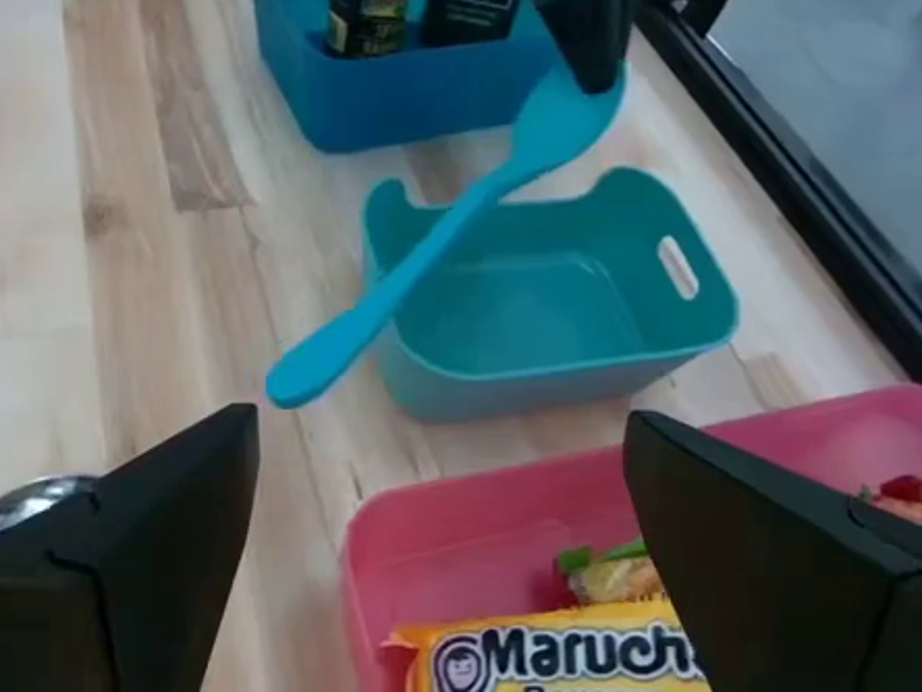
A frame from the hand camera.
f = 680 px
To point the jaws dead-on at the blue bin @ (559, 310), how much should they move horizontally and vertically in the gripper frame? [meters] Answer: 0.078 right / 0.060 down
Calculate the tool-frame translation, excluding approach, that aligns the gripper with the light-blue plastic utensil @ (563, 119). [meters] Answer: 0.055 right / 0.038 up
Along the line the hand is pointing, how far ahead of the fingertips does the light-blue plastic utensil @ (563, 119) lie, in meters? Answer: 0.160
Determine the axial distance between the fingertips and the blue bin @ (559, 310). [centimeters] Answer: 22.6
